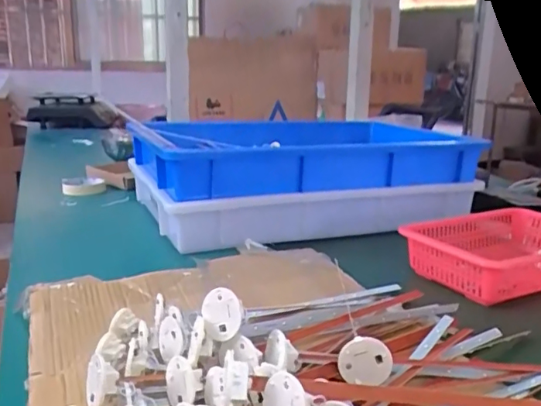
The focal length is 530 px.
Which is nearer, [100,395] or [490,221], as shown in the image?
[100,395]

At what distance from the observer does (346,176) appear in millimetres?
811

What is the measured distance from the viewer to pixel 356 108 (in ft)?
4.020

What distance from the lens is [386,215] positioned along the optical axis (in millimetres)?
850

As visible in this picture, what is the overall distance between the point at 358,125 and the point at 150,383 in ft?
2.730

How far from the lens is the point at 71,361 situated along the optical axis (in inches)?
18.95

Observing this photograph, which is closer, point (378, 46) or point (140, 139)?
point (140, 139)

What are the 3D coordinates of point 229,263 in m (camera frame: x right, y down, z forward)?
(-0.054, 0.080, 0.706)

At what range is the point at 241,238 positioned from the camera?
2.613ft

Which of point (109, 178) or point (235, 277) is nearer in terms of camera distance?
point (235, 277)

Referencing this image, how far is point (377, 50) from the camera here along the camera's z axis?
2591mm

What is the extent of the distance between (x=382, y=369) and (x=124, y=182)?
837 millimetres

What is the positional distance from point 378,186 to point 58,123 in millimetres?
1316

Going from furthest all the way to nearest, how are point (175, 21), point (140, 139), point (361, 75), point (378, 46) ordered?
point (378, 46) > point (361, 75) > point (175, 21) > point (140, 139)

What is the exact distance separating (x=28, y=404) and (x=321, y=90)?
2.613 meters

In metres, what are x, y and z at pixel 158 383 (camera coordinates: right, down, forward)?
(-0.088, 0.140, 0.416)

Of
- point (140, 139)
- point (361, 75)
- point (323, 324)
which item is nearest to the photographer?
point (323, 324)

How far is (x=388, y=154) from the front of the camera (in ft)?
2.648

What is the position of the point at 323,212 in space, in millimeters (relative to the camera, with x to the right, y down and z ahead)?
(80, 15, 807)

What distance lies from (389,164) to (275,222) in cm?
19.5

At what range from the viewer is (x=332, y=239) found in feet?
2.766

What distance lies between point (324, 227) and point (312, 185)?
0.239 feet

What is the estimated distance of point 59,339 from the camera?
51.1cm
